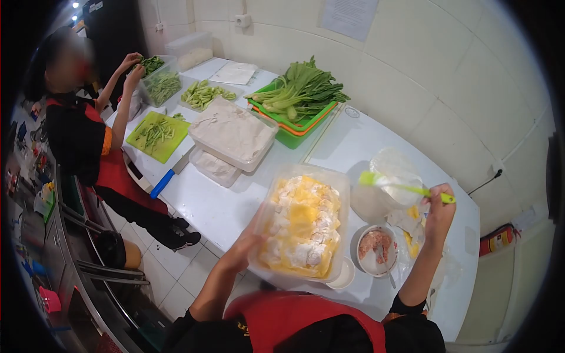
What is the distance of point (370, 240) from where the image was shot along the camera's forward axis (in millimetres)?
444

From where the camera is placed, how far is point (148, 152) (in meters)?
0.574

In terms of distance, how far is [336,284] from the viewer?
413mm

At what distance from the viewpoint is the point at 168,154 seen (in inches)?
22.83

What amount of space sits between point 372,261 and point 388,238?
8.8 centimetres

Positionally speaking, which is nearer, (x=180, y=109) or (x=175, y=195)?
(x=175, y=195)

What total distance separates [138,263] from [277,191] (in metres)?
1.625

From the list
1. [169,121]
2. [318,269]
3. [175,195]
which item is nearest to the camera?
[318,269]

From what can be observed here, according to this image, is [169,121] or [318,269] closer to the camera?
[318,269]

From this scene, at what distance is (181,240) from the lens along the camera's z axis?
1223mm

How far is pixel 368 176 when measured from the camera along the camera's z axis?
0.334m

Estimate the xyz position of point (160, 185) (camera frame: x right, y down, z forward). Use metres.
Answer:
(-0.422, 0.026, 0.513)

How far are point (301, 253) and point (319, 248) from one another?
0.033 metres

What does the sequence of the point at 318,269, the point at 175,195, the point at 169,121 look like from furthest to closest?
the point at 169,121, the point at 175,195, the point at 318,269

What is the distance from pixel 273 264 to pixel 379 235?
33.5 centimetres

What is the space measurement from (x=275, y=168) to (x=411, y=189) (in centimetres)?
42.1

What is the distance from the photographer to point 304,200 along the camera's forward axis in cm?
36.4

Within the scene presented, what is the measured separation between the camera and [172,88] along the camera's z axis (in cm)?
72.8

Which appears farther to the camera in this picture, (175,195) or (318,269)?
(175,195)

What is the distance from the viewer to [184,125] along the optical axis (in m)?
0.648

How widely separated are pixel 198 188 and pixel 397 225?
68.3cm

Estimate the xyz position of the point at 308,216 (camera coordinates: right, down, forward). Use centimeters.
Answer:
(4.5, 7.3, 33.8)

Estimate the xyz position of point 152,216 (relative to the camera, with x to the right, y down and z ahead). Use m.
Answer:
(-1.118, 0.325, 1.210)
